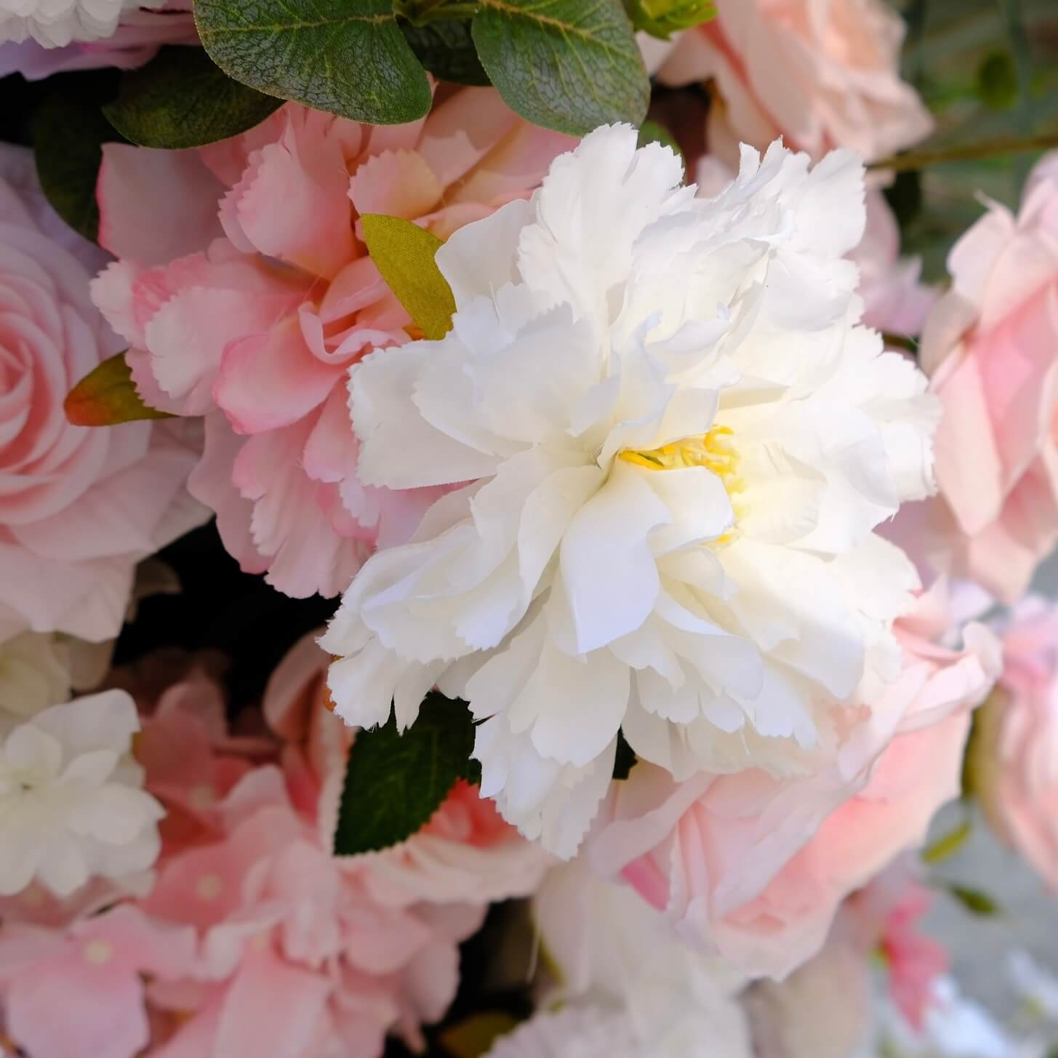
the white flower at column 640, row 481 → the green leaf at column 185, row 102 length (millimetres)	130
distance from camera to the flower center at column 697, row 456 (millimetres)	315
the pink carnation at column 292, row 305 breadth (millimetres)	91
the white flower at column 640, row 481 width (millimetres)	135
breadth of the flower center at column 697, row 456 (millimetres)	25
